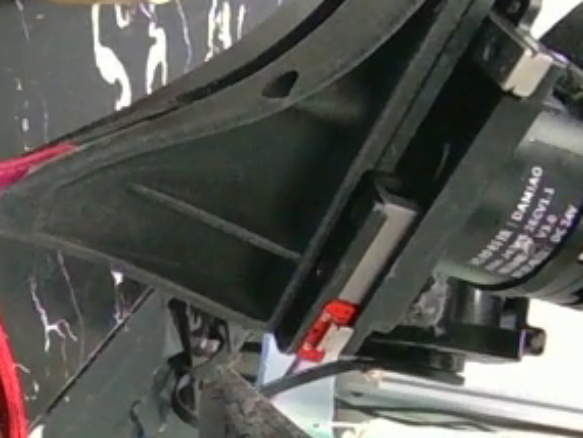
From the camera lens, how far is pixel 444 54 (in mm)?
205

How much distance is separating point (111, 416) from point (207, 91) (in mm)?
192

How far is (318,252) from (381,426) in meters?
0.68

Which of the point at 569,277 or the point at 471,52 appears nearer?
the point at 471,52

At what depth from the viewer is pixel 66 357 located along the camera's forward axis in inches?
12.72

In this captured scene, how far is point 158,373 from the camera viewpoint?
0.41 metres

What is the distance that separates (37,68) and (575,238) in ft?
0.56

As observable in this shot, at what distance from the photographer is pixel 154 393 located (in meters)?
0.41

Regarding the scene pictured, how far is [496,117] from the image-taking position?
0.20m

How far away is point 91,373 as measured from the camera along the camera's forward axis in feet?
1.13

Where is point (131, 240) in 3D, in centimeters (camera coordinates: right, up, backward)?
(-4.2, -0.6, -23.0)

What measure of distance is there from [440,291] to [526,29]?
0.25 meters

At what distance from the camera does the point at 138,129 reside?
0.716 feet

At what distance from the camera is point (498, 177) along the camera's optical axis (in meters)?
0.22

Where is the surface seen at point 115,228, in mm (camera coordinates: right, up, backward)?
(-46, -2, -227)

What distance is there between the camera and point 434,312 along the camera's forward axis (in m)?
0.45

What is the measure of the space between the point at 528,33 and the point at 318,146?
51 mm

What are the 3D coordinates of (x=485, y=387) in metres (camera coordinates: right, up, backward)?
(0.161, -0.146, -0.805)

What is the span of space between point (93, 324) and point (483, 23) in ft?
0.65
